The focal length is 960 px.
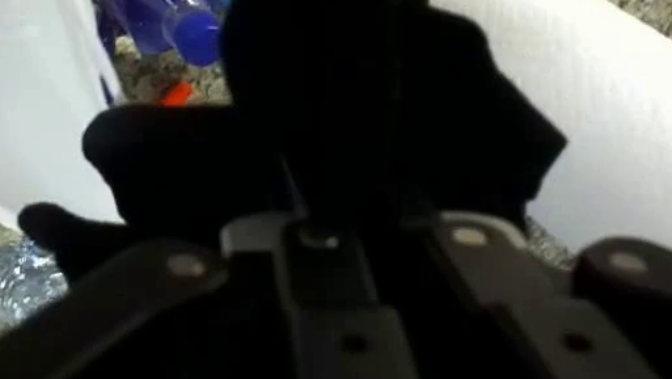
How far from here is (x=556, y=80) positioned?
63.6 cm

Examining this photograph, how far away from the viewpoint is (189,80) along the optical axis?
0.645 metres

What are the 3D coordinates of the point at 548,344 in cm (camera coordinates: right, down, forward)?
(2.1, 1.6, 10.5)

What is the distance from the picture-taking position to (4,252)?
2.122ft

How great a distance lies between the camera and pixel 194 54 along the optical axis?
1.843 feet

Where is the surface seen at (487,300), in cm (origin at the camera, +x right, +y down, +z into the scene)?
(1.7, 1.3, 12.1)

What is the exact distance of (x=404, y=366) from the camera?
10.0 centimetres

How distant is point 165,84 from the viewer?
25.09 inches

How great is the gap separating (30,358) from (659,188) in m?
0.521

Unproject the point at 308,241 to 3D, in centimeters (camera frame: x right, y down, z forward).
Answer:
(-0.4, 0.7, 13.1)

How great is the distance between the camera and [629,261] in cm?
13.2

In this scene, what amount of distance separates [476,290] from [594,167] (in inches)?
19.77

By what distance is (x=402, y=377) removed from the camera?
0.321 ft

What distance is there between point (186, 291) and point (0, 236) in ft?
1.880

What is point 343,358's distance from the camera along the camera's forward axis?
0.099 m
